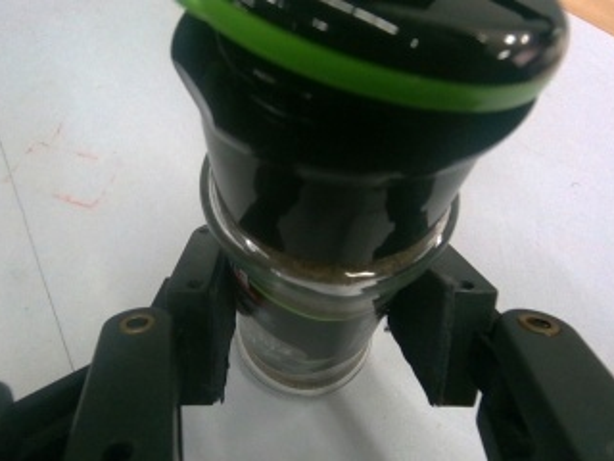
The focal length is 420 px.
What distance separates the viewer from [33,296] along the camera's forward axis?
5.24 inches

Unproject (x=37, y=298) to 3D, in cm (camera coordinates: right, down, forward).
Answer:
(-9.1, 2.3, 13.3)

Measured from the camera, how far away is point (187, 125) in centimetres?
18.0

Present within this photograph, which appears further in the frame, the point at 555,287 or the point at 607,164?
the point at 607,164

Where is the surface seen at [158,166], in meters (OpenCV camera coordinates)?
(-0.061, -0.026, 0.167)

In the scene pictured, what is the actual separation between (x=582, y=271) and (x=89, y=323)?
0.555 feet

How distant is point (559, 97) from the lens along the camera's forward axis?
203 mm

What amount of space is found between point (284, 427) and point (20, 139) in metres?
0.16

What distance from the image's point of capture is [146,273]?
141 mm

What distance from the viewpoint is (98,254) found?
0.14m

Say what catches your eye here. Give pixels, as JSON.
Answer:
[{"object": "small jar", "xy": [304, 333]}, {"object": "bright green ring", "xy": [367, 73]}, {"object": "glossy black cap", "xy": [348, 123]}]

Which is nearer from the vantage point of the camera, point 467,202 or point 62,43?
point 467,202

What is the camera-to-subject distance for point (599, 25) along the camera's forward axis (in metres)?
0.27

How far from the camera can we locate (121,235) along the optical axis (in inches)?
5.84

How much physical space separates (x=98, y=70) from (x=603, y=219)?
0.23 m

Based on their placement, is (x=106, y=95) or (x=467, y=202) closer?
(x=467, y=202)

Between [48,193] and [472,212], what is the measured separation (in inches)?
6.51

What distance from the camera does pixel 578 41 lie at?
22.8cm
